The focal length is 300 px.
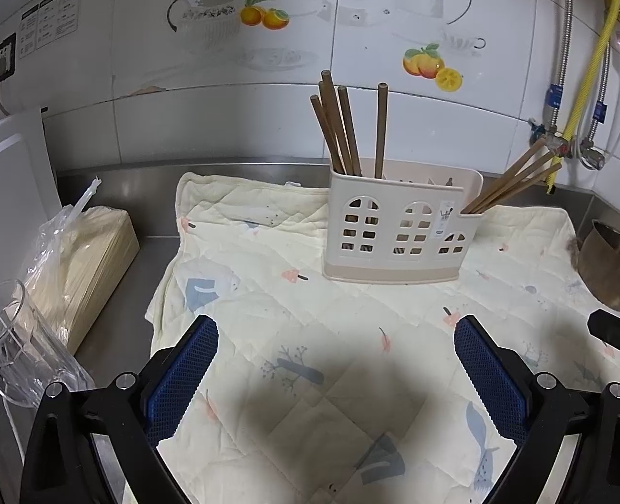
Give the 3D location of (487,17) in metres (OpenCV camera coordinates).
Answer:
(0.255, -0.347, 0.272)

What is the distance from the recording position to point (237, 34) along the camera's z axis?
30.0 cm

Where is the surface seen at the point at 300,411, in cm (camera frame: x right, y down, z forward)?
(-1.0, 13.9, 23.1)

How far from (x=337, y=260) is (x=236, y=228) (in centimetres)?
15.5

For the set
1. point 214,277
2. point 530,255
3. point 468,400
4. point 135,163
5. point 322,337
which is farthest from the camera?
point 530,255

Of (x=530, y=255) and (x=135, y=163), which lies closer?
(x=135, y=163)

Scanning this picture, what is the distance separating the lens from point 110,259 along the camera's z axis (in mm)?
328

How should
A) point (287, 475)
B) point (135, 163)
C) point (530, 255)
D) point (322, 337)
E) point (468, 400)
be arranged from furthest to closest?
point (530, 255) > point (135, 163) > point (322, 337) > point (468, 400) > point (287, 475)

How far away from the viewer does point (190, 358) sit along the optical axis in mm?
89

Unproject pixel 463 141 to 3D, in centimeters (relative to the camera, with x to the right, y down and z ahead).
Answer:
(24.2, -17.5, 40.0)

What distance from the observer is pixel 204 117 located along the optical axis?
367mm

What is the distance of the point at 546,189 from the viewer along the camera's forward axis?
42.5 cm

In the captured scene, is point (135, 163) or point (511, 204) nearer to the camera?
point (135, 163)

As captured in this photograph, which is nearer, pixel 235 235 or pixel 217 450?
pixel 217 450

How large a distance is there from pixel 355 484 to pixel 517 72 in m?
0.577

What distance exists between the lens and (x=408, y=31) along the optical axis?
30.1cm

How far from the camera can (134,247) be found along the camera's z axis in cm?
39.6

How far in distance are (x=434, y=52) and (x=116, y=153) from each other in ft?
1.669

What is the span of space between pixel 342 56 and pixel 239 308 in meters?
0.342

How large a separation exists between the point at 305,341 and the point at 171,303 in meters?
0.155

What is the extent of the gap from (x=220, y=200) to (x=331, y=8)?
11.87 inches

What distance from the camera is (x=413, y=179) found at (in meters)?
0.346

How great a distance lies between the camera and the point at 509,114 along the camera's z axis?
1.204ft
